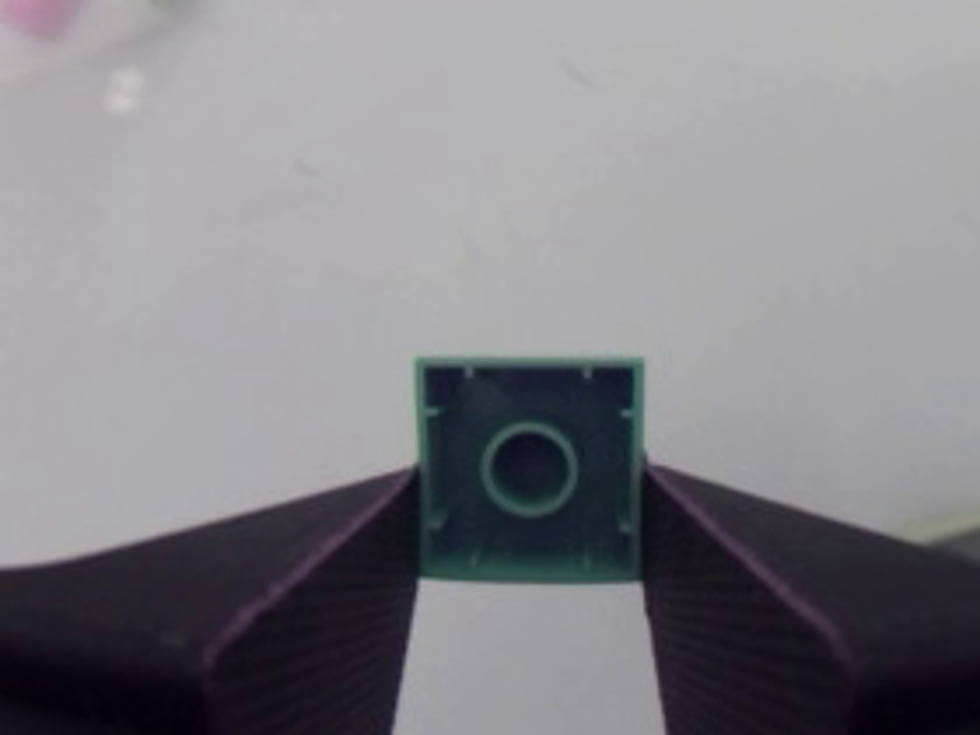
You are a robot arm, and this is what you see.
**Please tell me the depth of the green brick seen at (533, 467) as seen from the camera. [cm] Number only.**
10.7

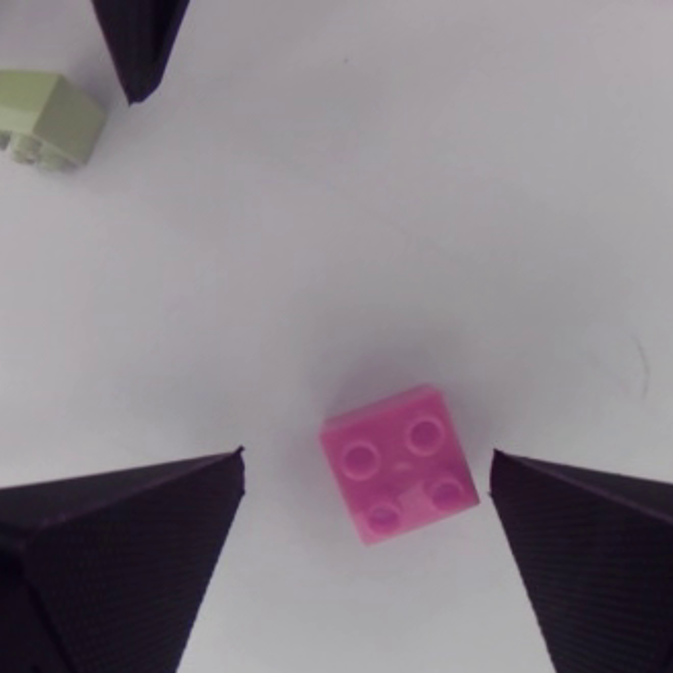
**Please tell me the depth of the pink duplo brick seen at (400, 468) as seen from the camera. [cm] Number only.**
10.8

